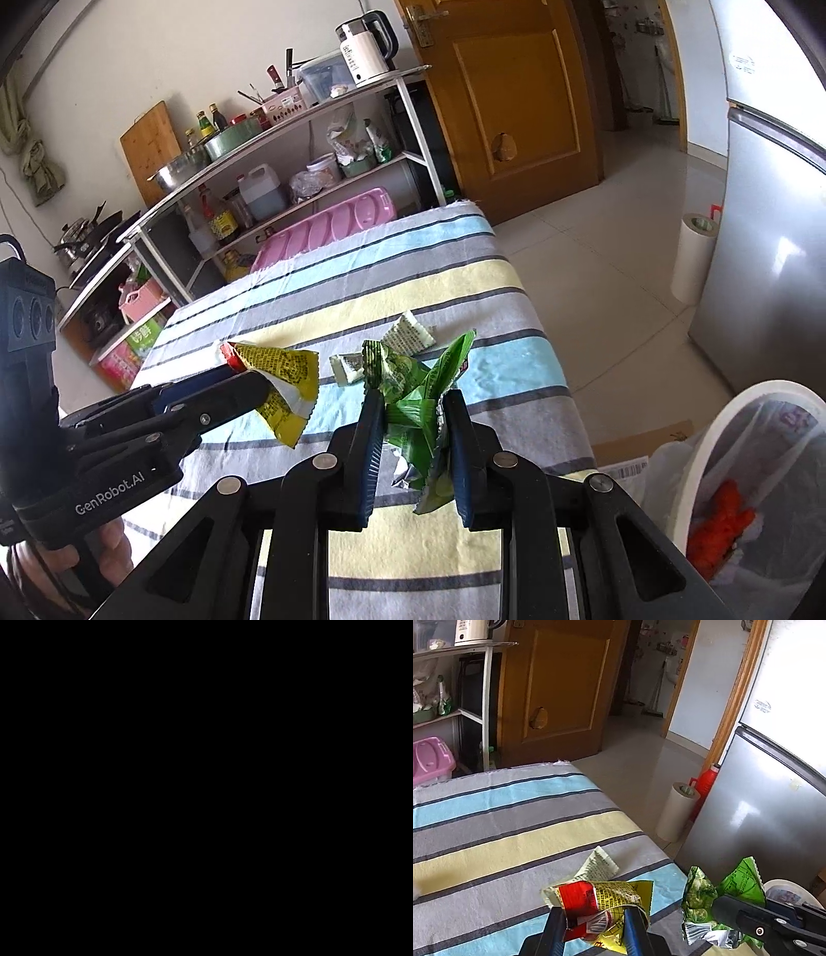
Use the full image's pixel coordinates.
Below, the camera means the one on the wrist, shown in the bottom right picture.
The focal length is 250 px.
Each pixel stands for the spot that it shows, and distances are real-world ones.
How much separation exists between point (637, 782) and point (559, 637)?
974mm

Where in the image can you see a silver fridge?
(805, 725)

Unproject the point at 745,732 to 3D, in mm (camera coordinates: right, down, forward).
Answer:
(387, -188, 711)

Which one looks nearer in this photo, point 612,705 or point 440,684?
point 440,684

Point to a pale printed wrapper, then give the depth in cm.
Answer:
[599,863], 23.2 cm

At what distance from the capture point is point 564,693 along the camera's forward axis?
1312 mm

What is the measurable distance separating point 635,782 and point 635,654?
221.8 centimetres

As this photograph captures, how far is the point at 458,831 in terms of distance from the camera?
0.241 meters

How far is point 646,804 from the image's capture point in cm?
139.6

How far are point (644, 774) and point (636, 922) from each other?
1.651 metres

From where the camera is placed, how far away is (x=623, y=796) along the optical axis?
140.2 cm

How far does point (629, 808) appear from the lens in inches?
51.84

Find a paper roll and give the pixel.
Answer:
(675, 812)

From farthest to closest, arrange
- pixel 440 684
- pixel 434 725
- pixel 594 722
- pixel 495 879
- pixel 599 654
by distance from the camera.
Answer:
pixel 594 722, pixel 599 654, pixel 434 725, pixel 440 684, pixel 495 879

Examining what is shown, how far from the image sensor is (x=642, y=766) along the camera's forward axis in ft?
6.100

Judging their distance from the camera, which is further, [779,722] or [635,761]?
[635,761]

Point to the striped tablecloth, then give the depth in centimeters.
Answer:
(435, 848), 21.0 centimeters

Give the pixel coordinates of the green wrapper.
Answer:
[706, 894]

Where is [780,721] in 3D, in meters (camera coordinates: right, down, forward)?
(0.467, -0.222, 0.620)

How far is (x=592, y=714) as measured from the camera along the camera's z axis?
1.575 m

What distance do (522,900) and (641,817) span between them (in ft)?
3.587

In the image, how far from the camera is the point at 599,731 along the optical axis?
1722 millimetres
